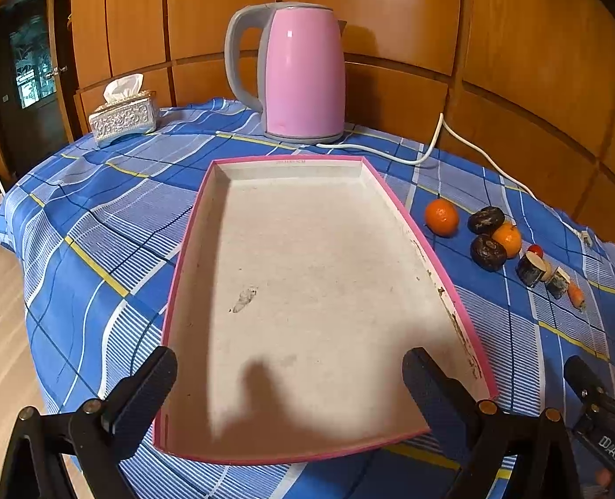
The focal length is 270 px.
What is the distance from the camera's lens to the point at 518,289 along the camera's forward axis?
225mm

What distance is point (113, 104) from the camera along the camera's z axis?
1.472ft

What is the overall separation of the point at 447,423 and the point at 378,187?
0.25 metres

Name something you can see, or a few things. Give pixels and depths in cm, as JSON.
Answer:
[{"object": "empty tray", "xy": [185, 243], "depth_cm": 19.0}]

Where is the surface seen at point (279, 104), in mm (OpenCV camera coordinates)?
(-39, -226, 376)

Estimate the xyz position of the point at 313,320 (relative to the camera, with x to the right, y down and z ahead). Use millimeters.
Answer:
(5, 48, 179)

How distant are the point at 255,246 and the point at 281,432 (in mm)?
153

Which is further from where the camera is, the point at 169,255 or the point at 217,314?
the point at 169,255

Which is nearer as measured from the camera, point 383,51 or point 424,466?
point 424,466

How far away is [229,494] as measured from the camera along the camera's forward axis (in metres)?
0.11

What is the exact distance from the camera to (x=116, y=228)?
247 millimetres

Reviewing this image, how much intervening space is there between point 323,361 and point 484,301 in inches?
6.48

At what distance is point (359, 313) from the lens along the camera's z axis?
18.6cm

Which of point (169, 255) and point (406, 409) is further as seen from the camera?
point (169, 255)

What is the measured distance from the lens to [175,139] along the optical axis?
0.46 metres

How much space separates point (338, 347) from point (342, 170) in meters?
0.23

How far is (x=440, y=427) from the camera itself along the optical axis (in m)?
0.07

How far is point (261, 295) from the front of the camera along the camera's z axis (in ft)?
0.63
